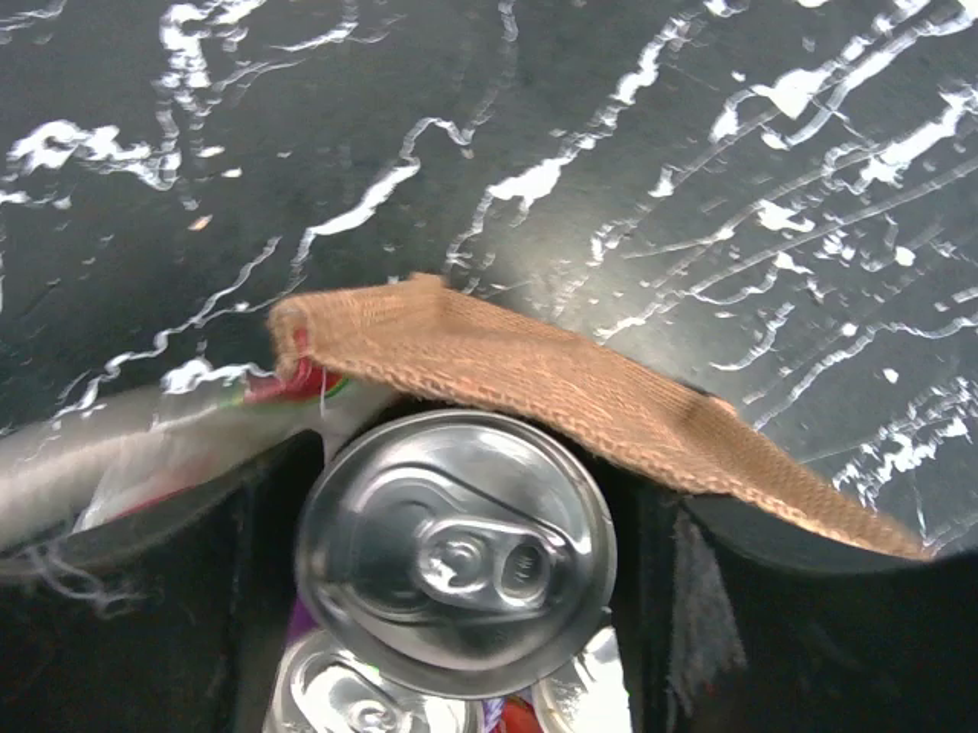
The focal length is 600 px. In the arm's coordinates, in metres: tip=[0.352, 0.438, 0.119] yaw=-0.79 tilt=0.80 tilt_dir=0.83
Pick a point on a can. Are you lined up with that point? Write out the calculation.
Can: pixel (456, 558)
Going straight down, the gripper lands at: (457, 439)
Gap right in the picture ≈ 0.003 m
Gap up in the picture ≈ -0.013 m
Picture right, in the arm's axes = (cos(yaw), sin(yaw)) = (cos(-0.79), sin(-0.79)) = (0.704, -0.710)
Picture up, in the arm's axes = (-sin(yaw), cos(yaw)) = (0.710, 0.704)
Move = gap right * picture right + gap up * picture up = 0.003 * (0.704, -0.710) + (-0.013) * (0.710, 0.704) = (-0.007, -0.011) m
Goal = tip + move = (0.352, 0.438) + (-0.007, -0.011) = (0.345, 0.427) m
Distance to move = sqrt((-0.007)^2 + (-0.011)^2) = 0.013 m
Lined up (within 0.02 m)? 0.013 < 0.02, so yes
